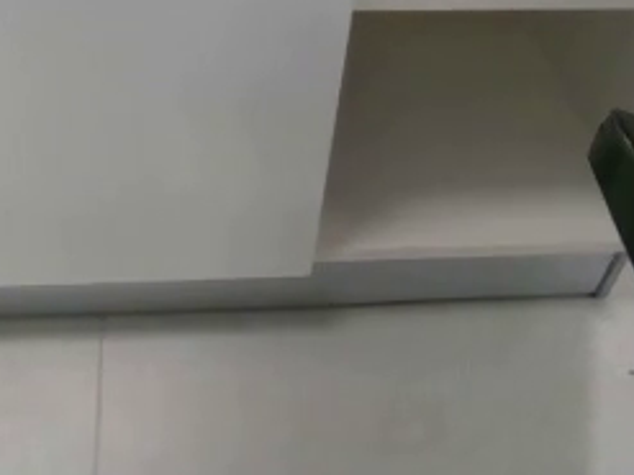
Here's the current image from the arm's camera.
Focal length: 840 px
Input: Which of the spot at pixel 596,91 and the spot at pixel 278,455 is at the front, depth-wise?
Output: The nearer to the camera, of the spot at pixel 596,91 and the spot at pixel 278,455, is the spot at pixel 278,455.
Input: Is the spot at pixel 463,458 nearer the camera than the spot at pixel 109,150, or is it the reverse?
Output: Of the spot at pixel 463,458 and the spot at pixel 109,150, the one in front from the camera's view is the spot at pixel 109,150.
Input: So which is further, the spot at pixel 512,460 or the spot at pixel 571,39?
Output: Between the spot at pixel 512,460 and the spot at pixel 571,39, the object deeper in the scene is the spot at pixel 571,39.
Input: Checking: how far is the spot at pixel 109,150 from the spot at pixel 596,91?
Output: The 3D distance between the spot at pixel 109,150 and the spot at pixel 596,91 comes to 58.3 centimetres.
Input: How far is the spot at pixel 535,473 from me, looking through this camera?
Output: The spot at pixel 535,473 appears at a camera distance of 84.4 centimetres.
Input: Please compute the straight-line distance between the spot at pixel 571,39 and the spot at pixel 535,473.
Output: The spot at pixel 535,473 lies at a distance from the spot at pixel 571,39 of about 51.0 centimetres.
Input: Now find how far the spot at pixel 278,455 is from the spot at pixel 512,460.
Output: Measured point to point, the spot at pixel 512,460 and the spot at pixel 278,455 are 22.6 centimetres apart.
